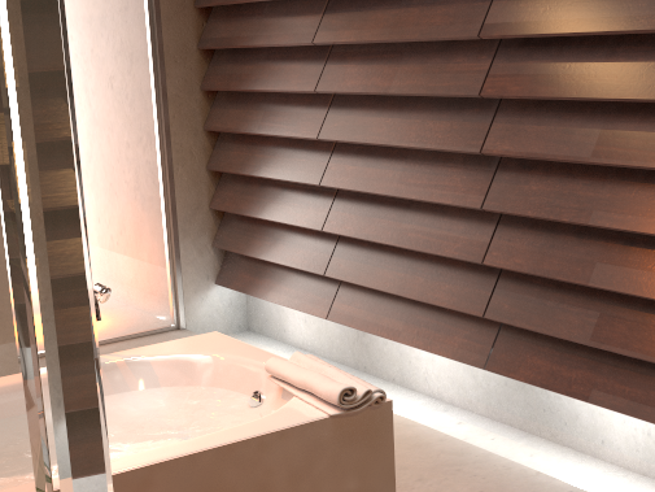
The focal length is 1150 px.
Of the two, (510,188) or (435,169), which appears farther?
(435,169)

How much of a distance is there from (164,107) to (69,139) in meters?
5.14

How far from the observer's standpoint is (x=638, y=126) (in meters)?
3.41

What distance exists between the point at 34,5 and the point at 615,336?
11.1ft

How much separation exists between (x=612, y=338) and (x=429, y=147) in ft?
3.24

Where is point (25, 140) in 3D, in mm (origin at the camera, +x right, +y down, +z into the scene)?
(-85, -29, 321)

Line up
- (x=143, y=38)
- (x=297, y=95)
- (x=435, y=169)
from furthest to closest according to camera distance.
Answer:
(x=143, y=38) → (x=297, y=95) → (x=435, y=169)

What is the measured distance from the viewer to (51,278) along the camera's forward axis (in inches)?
12.9

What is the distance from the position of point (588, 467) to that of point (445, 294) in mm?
803

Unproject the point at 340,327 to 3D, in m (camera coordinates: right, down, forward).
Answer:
(0.06, 0.36, 5.10)

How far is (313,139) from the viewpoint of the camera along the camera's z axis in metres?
4.75

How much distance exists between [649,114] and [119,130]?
8.81ft

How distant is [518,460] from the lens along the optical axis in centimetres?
391

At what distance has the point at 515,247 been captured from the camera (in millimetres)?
3882

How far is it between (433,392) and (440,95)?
124 cm

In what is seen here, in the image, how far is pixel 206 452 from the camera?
254 centimetres

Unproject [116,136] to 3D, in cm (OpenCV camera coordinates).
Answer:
(-98, -50, 530)

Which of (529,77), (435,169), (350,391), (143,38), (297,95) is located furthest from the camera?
(143,38)

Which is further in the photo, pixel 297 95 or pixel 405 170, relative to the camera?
pixel 297 95

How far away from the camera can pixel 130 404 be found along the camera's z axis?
3148 millimetres

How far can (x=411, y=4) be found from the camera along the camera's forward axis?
4.19m

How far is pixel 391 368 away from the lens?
15.8 ft

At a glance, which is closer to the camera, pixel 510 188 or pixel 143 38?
pixel 510 188
